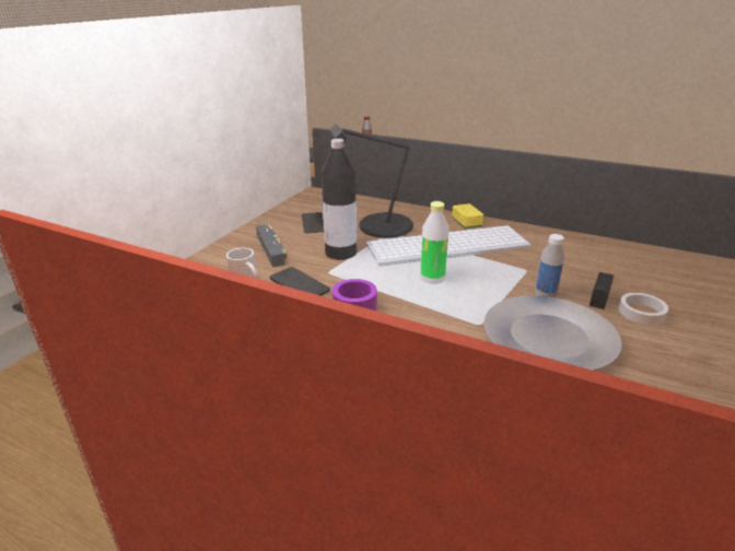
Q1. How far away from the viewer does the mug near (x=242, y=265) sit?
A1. Close to 49.0 in.

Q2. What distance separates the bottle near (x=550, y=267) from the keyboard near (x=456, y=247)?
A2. Best guess: 11.7 in.

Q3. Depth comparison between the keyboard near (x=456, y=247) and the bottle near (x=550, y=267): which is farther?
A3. The keyboard is further away.

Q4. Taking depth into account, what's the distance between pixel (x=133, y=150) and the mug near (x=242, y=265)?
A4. Approximately 14.2 in.

